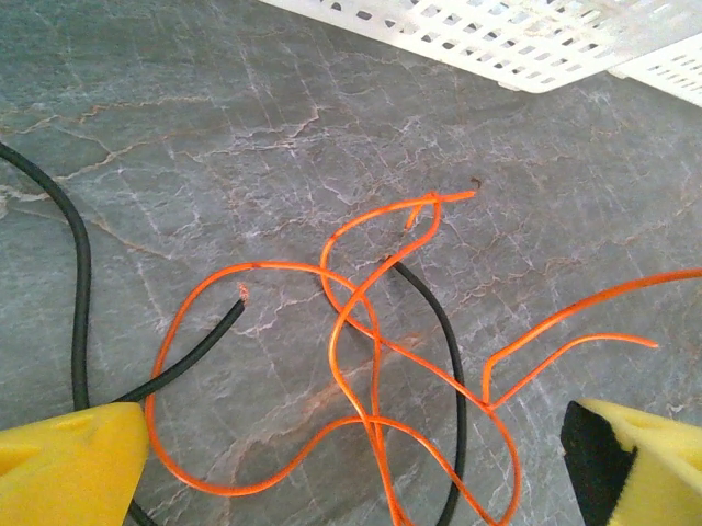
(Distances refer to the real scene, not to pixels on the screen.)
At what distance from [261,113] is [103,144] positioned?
2.14 inches

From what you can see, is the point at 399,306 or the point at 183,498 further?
the point at 399,306

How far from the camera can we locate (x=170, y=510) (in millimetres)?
111

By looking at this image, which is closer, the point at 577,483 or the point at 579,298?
the point at 577,483

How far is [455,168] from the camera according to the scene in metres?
0.196

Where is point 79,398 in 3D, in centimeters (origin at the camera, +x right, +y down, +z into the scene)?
(-6.7, 3.4, 10.7)

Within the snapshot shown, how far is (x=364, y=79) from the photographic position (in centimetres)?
18.6

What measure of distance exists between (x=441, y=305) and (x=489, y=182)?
0.071 m

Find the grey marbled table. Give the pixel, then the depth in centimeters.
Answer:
(166, 132), 13.9 centimeters

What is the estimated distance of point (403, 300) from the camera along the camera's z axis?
0.531 ft

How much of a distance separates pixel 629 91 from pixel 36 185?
34.9 cm

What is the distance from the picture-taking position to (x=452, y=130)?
20.2 centimetres

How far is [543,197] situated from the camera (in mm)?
219

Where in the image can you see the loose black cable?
[449, 330]

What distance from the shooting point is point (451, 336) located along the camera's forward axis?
6.42 inches

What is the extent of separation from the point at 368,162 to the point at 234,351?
0.091m

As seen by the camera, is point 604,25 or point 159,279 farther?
point 604,25

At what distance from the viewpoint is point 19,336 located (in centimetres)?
10.7

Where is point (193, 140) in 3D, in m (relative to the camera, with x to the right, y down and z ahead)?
(-0.051, -0.041, 0.143)
